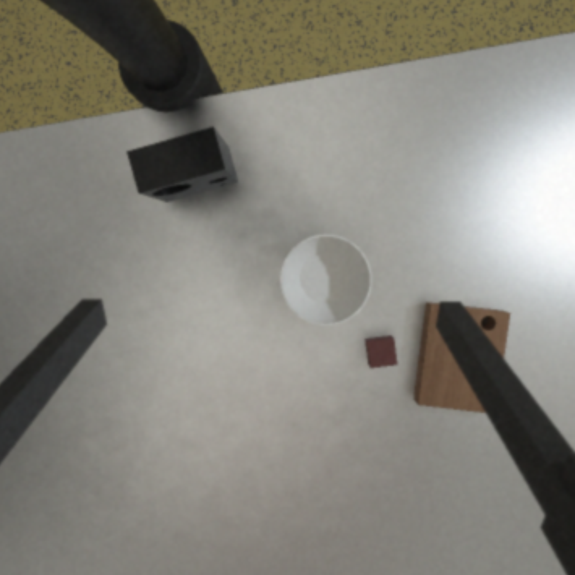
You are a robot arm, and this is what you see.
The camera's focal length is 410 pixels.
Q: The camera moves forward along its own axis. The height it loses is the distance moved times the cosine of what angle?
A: about 6°
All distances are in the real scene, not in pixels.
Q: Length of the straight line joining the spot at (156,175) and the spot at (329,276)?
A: about 20 cm
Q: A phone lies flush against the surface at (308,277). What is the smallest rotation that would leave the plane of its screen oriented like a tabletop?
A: about 2°
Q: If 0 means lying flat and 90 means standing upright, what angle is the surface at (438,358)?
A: about 0°
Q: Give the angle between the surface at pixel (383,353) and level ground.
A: about 0°
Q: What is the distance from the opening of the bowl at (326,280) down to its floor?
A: about 3 cm
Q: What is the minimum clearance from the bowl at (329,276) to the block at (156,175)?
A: about 9 cm
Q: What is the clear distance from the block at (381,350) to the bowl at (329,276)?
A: about 4 cm
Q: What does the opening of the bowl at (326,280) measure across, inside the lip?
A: about 9 cm
